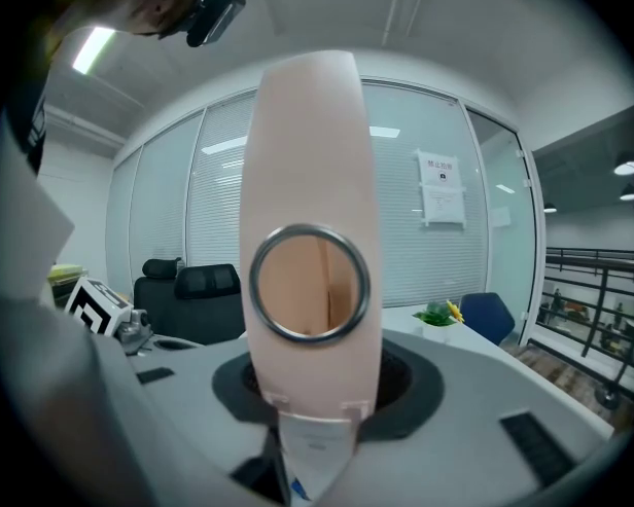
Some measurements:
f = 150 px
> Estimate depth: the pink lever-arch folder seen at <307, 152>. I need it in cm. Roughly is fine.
Somewhere near 6 cm.
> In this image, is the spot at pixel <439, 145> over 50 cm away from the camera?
Yes.
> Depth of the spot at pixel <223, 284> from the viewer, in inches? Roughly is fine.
31 in.
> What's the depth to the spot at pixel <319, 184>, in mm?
60 mm or so.
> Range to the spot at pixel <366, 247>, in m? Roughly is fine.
Its depth is about 0.06 m.
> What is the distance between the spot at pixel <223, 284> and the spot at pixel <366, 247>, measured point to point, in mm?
About 931 mm apart.
